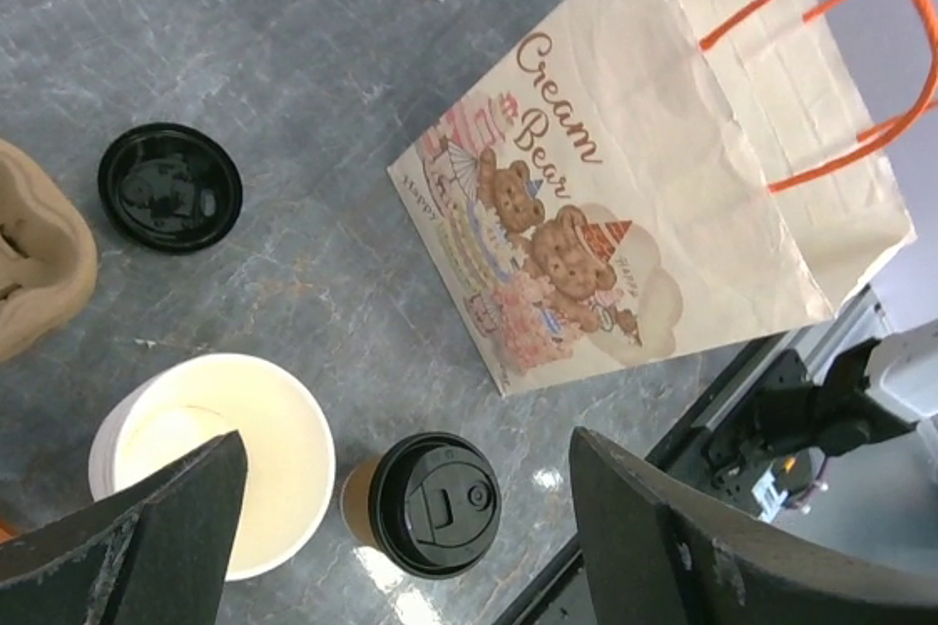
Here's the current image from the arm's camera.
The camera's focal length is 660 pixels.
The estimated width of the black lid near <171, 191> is 0.089 m.
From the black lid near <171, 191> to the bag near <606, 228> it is 0.284 m.
